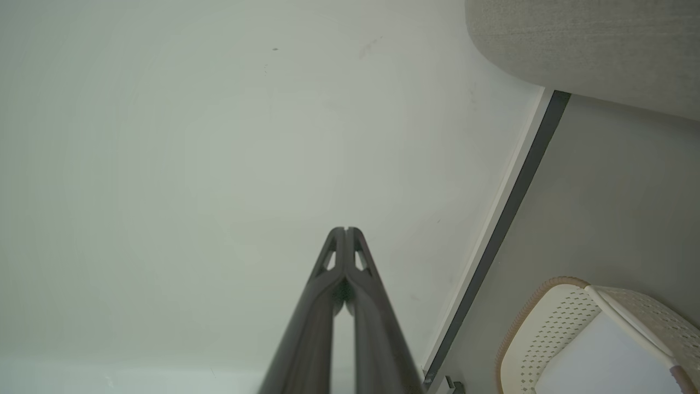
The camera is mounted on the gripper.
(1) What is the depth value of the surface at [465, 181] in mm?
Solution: 623mm
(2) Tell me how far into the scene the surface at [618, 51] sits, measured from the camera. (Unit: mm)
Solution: 173mm
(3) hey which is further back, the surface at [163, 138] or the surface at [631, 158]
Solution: the surface at [163, 138]
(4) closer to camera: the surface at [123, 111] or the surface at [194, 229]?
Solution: the surface at [123, 111]
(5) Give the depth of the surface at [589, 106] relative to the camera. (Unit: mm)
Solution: 492mm
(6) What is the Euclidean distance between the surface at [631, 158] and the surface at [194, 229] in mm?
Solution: 876mm
